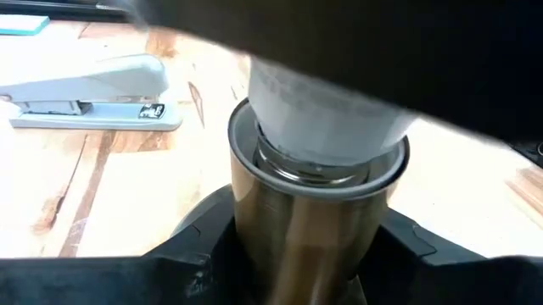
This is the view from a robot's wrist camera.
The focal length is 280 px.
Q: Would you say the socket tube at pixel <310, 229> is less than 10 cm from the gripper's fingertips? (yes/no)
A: Yes
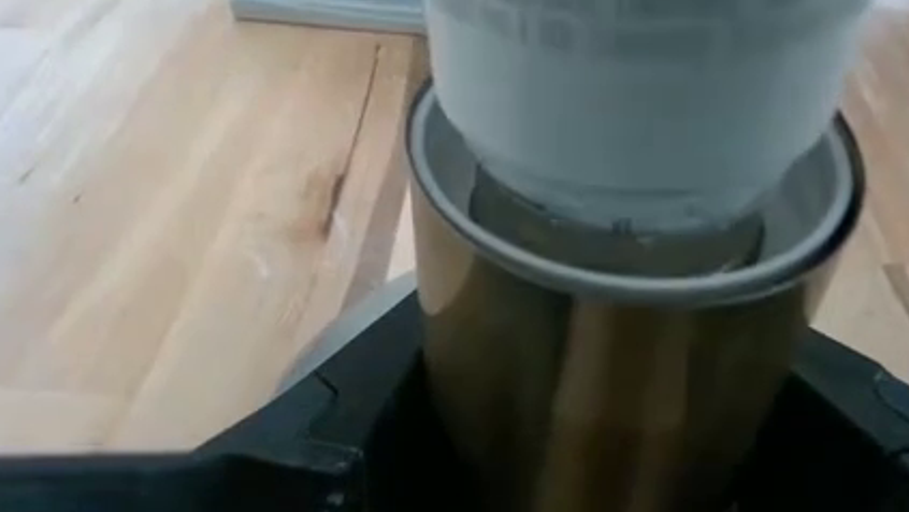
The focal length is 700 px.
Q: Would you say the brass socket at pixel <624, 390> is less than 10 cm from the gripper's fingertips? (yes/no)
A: Yes
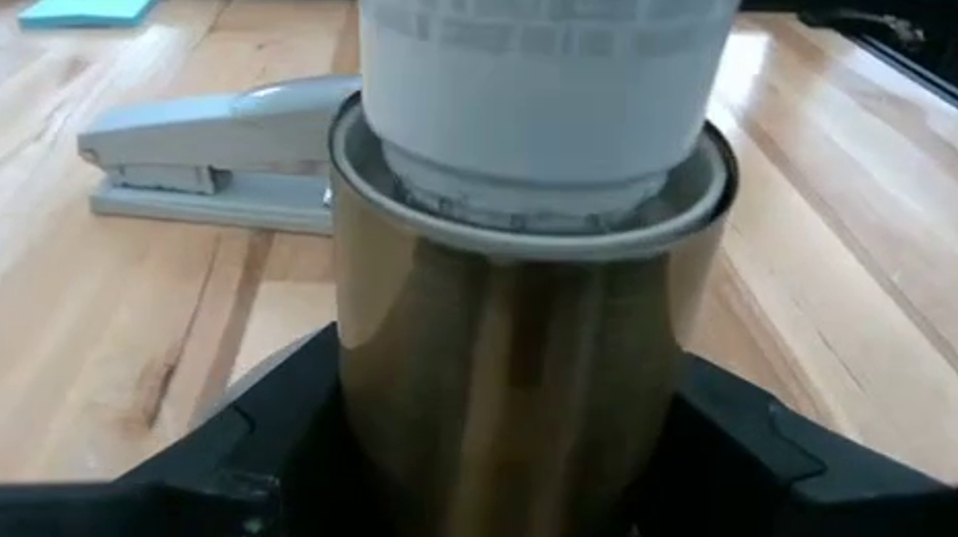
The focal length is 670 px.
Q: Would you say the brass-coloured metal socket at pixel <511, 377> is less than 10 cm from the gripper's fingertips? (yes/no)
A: Yes
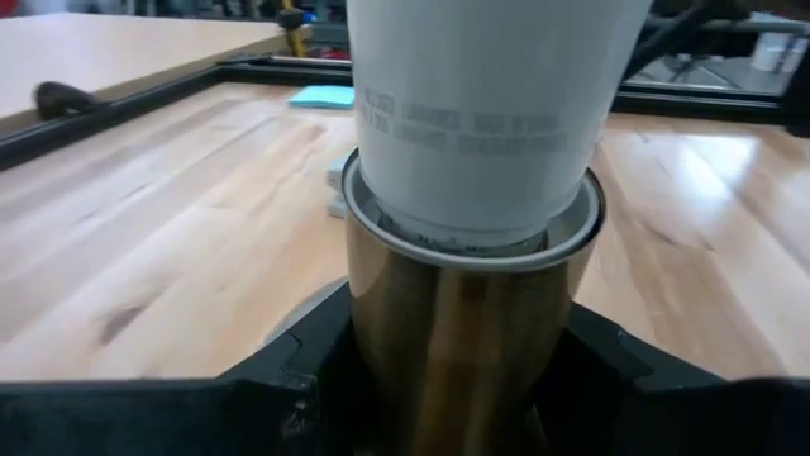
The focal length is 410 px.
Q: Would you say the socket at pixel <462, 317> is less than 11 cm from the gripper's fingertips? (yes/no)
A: Yes
